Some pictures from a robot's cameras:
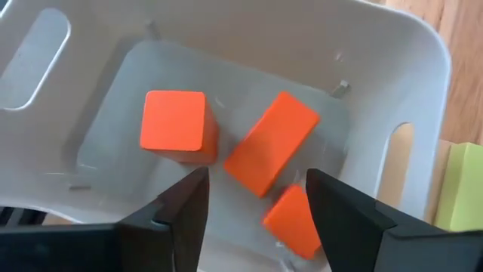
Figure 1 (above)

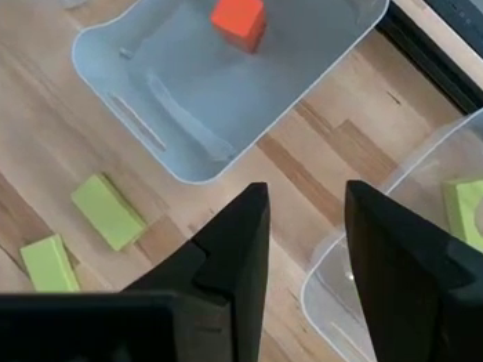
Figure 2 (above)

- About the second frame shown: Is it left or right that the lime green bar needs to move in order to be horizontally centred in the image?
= left
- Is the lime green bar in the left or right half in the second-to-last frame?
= right
